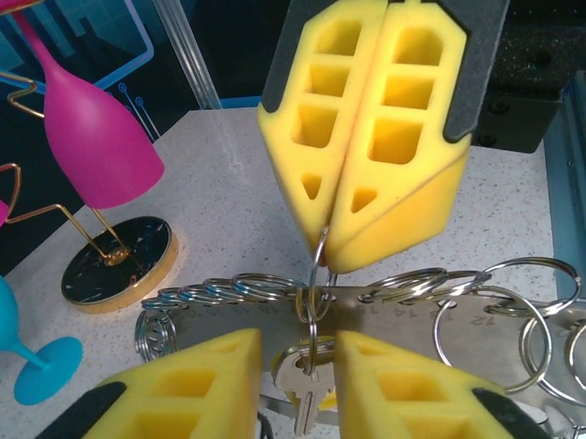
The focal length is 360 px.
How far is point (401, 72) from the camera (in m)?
0.080
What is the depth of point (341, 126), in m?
0.082
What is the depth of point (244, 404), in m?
0.073
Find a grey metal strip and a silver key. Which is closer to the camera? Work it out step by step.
Grey metal strip: at (179, 23), depth ≈ 75.3 cm
Silver key: at (309, 389), depth ≈ 10.7 cm
Depths: 10.7 < 75.3
Closer: silver key
